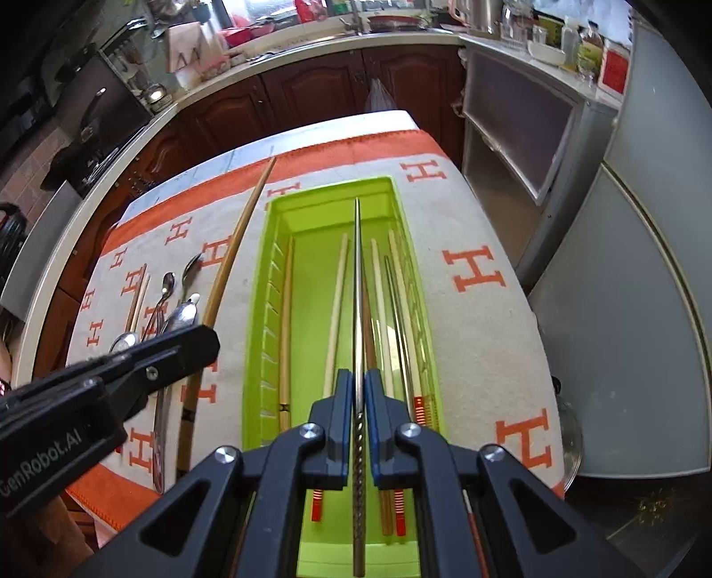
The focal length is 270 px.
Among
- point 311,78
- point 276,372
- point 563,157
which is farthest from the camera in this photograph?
point 311,78

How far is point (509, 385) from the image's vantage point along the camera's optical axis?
170 millimetres

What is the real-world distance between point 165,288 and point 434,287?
0.298 metres

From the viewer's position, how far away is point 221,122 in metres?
0.785

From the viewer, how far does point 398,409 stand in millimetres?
91

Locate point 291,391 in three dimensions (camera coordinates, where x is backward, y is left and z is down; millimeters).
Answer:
(-194, 50, 65)

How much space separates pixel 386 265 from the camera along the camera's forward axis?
23.0cm

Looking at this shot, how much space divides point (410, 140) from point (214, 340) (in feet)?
1.199

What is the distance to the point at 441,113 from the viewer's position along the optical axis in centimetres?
85.3

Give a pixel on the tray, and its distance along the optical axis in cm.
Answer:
(263,311), 19.1 cm

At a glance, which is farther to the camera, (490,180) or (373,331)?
(490,180)

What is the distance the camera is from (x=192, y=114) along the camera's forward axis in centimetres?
71.5

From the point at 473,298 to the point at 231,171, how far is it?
409mm

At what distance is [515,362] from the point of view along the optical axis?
178 mm

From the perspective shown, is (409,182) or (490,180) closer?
(409,182)

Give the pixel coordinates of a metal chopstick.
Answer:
[357,285]

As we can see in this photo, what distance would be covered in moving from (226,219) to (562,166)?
2.150 feet

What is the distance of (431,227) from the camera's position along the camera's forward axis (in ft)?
0.818

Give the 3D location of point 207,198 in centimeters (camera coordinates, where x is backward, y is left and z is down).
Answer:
(-35.2, 23.4, -16.6)
